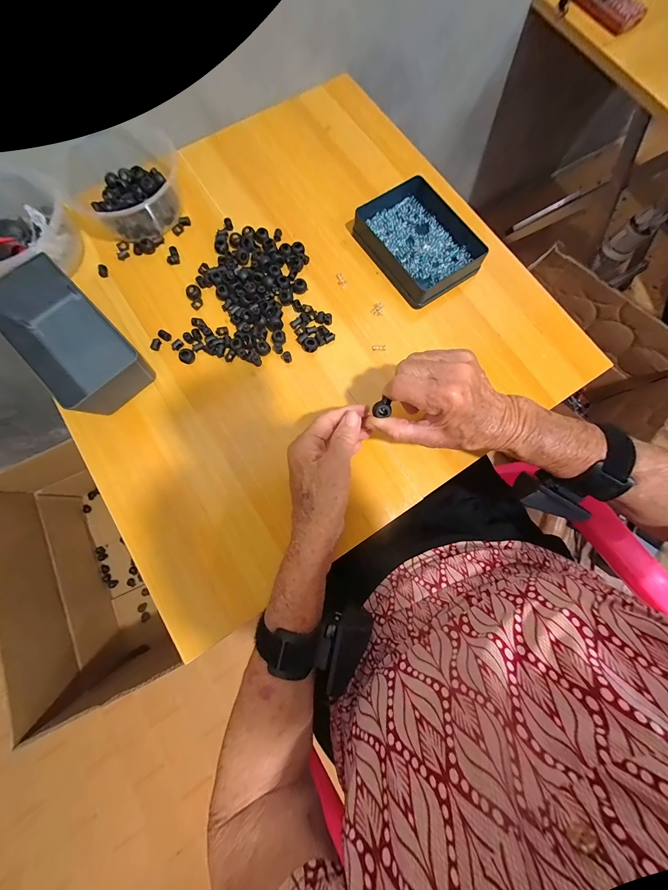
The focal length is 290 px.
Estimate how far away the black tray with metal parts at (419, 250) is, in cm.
38.8
